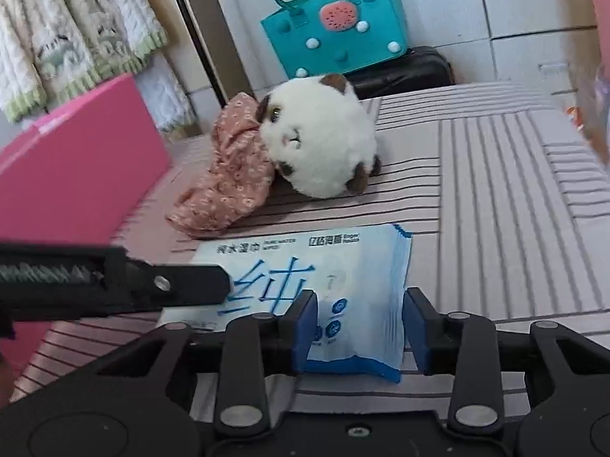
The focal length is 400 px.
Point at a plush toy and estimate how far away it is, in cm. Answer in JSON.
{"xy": [319, 139], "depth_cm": 22.0}
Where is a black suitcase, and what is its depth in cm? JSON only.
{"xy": [422, 69], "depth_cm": 85.1}
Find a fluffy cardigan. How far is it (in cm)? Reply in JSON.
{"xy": [69, 21], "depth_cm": 79.7}
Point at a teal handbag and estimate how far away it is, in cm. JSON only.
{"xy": [342, 28], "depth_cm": 81.9}
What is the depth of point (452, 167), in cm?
25.0
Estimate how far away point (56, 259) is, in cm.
9.3
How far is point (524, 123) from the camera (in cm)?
27.4
